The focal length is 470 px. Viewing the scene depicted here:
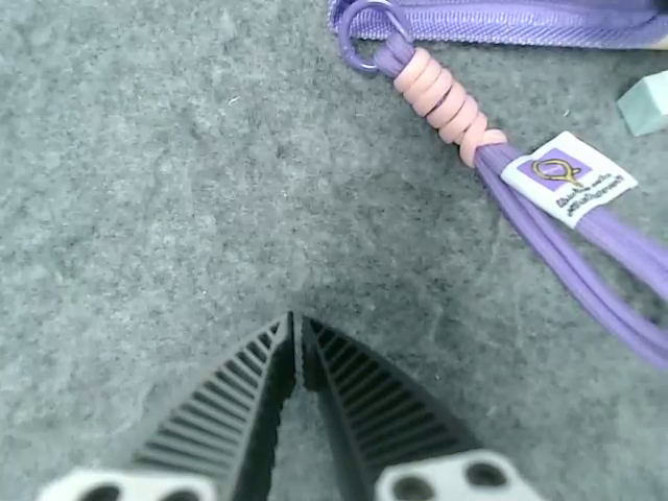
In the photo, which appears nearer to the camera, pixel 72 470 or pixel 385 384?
pixel 385 384

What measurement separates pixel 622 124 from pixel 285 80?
0.124 m

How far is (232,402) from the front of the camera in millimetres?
96

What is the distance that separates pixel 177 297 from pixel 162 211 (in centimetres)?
3.0

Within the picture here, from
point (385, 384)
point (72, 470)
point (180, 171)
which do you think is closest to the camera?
point (385, 384)

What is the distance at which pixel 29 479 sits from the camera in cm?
13.8

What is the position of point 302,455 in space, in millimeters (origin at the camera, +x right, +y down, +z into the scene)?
(-9, 61, 142)

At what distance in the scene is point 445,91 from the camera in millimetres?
159

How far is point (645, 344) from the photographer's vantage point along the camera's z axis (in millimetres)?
150

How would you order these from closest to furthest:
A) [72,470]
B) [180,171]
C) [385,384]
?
[385,384], [72,470], [180,171]

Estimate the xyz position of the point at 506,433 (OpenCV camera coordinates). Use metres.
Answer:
(0.053, 0.056, 0.145)

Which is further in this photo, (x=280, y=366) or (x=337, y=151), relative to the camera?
(x=337, y=151)

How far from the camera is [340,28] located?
0.556 feet

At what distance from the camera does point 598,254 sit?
15.9cm

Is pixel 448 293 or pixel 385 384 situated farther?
pixel 448 293

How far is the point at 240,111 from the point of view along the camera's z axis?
6.66 inches

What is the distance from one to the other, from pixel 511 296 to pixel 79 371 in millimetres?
139

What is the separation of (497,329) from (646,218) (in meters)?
0.067

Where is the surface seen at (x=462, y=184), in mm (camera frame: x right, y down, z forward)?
(46, -23, 164)

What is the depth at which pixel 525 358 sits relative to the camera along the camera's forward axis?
15.0 centimetres

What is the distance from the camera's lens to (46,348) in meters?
0.147

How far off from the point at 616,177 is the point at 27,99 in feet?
0.660

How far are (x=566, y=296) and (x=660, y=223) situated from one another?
4.4 cm
